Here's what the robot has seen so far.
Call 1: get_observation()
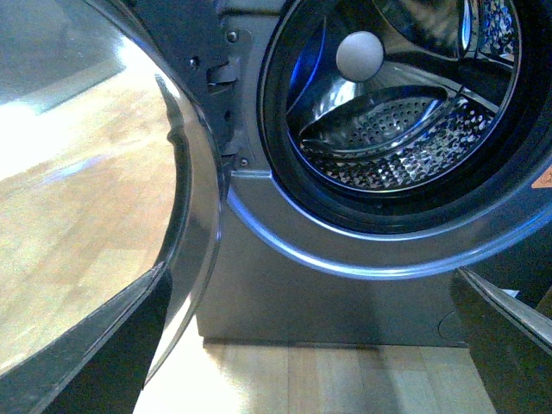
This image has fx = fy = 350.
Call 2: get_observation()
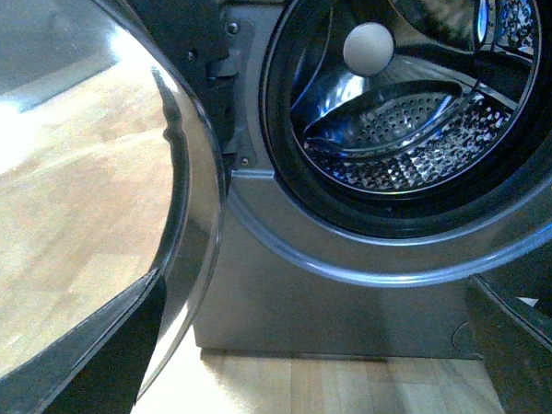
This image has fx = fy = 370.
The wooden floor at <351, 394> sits 61.9 centimetres from the camera.
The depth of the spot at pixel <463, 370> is 66.2 centimetres.
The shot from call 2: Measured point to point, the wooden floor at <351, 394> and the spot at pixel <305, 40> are 55.7 centimetres apart.
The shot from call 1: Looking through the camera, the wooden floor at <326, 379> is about 62.5 centimetres away.
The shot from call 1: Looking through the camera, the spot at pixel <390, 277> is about 55.6 centimetres away.
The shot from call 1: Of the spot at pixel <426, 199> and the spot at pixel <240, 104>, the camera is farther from the spot at pixel <426, 199>.
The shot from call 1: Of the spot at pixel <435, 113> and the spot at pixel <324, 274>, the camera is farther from the spot at pixel <435, 113>.
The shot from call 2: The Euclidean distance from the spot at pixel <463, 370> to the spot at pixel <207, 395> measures 46.2 centimetres.
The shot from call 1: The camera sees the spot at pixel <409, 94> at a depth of 82.9 centimetres.
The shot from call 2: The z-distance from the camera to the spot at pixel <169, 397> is 60.2 centimetres.
